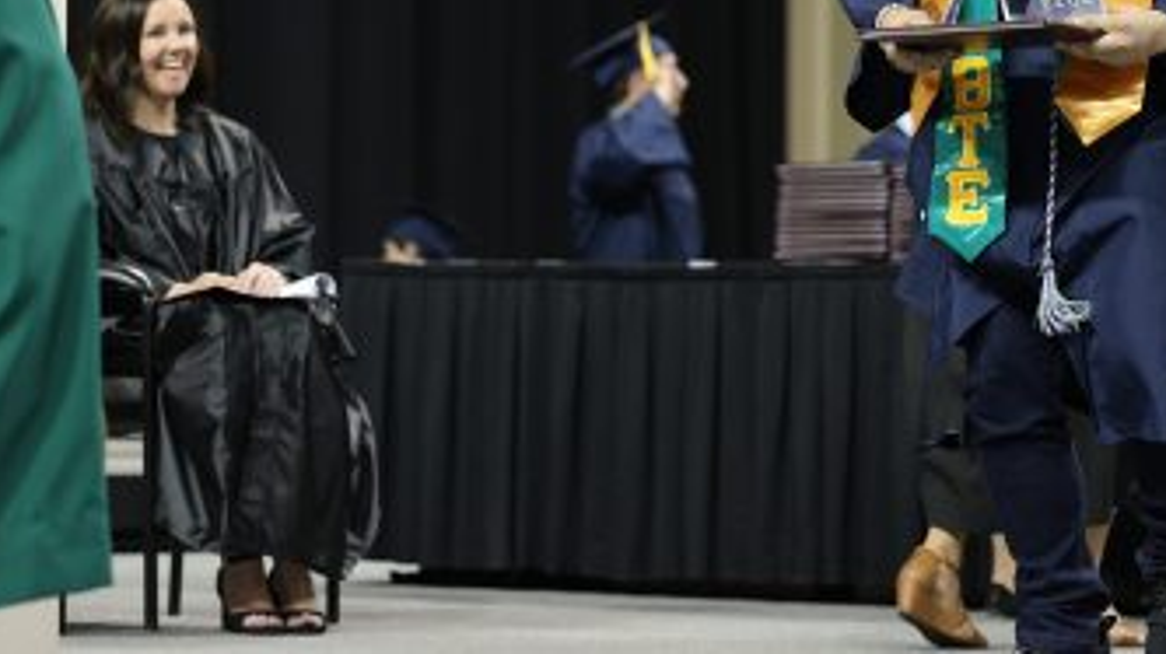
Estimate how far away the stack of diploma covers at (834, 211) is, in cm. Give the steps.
Edges: (775, 213), (912, 213)
Actual size ≈ 32.5 cm
Size in pixels = 912 - 775 = 137 px
Focal length ≈ 5730 px
Depth = focal length * actual size / size in pixels = 5730 * 32.5 / 137 = 1359.3 cm
